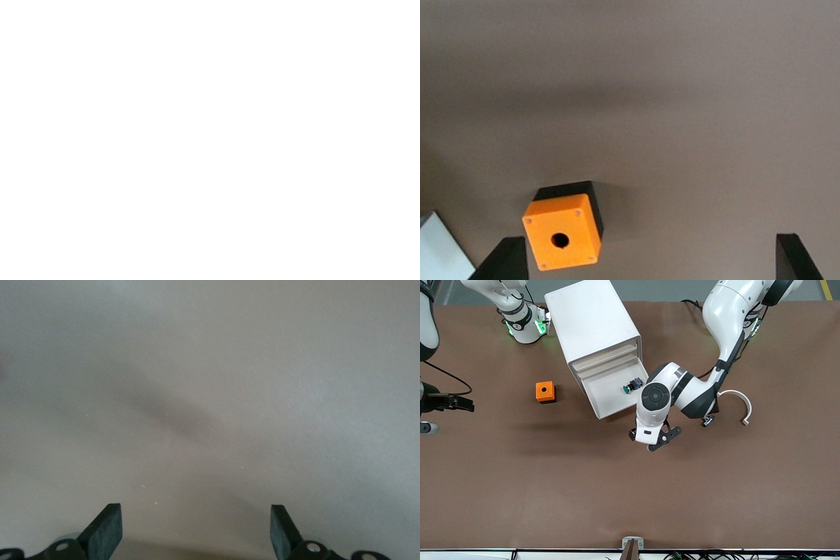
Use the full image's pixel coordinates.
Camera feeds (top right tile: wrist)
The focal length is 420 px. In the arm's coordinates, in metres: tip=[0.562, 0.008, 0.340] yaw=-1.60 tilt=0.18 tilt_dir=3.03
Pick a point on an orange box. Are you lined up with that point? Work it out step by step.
Orange box: pixel (562, 230)
Going straight down, the gripper lands at: (671, 52)
Offset right in the picture ~ -0.129 m
Offset up in the picture ~ -0.198 m
Picture right, in the arm's axes = (cos(yaw), sin(yaw)) = (cos(-1.60), sin(-1.60)) = (-0.029, -1.000)
Picture up, in the arm's axes = (-sin(yaw), cos(yaw)) = (1.000, -0.029)
Move = offset right * picture right + offset up * picture up = -0.129 * (-0.029, -1.000) + (-0.198) * (1.000, -0.029) = (-0.194, 0.135) m
New position = tip + move = (0.562, 0.008) + (-0.194, 0.135) = (0.368, 0.143) m
Distance to move = sqrt((-0.194)**2 + 0.135**2) = 0.236 m
Lined up (within 0.02 m)? 0.236 >= 0.02, so no
